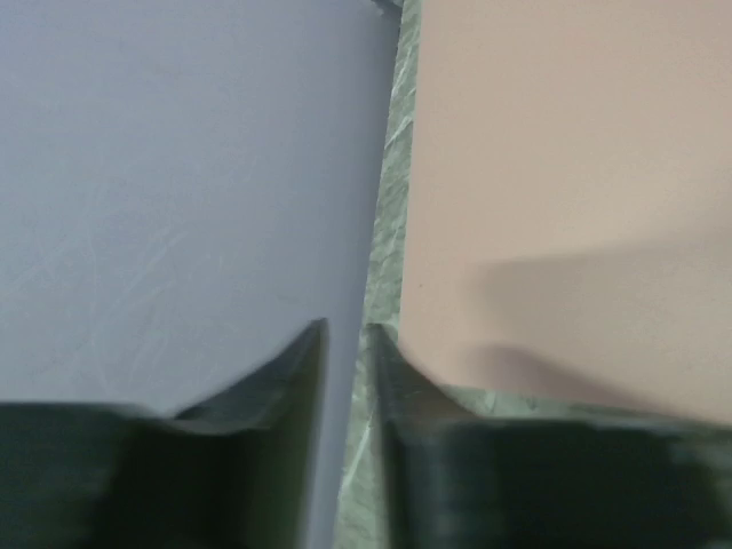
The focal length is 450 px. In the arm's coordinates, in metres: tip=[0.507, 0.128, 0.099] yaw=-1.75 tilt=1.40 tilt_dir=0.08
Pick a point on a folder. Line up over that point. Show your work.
Folder: at (572, 172)
Spot straight below the gripper: (506, 358)
Gap right in the picture: about 0.046 m
Gap up in the picture: about 0.067 m
Picture right, in the arm's axes = (cos(yaw), sin(yaw)) = (cos(-1.75), sin(-1.75)) = (-0.178, -0.984)
Picture up, in the arm's axes = (-sin(yaw), cos(yaw)) = (0.984, -0.178)
Move = gap right * picture right + gap up * picture up = 0.046 * (-0.178, -0.984) + 0.067 * (0.984, -0.178) = (0.058, -0.057) m
Goal = tip + move = (0.507, 0.128) + (0.058, -0.057) = (0.565, 0.071) m
Length of the move = sqrt(0.058^2 + (-0.057)^2) = 0.081 m
Already lined up (within 0.02 m)? 0.081 >= 0.02, so no
